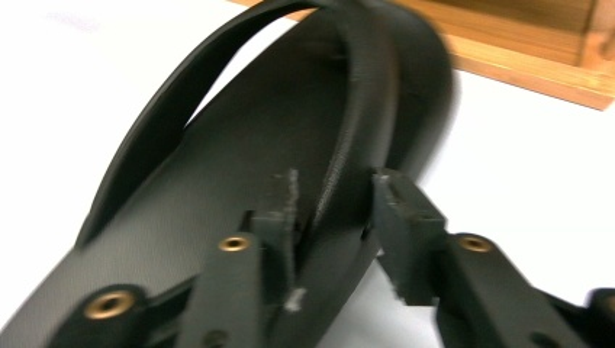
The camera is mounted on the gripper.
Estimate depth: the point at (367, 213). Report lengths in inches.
3.6
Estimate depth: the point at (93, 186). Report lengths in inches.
6.7
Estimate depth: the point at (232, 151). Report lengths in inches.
6.4
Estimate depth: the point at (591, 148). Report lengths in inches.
6.5
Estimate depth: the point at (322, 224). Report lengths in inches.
3.3
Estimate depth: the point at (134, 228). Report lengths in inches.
5.5
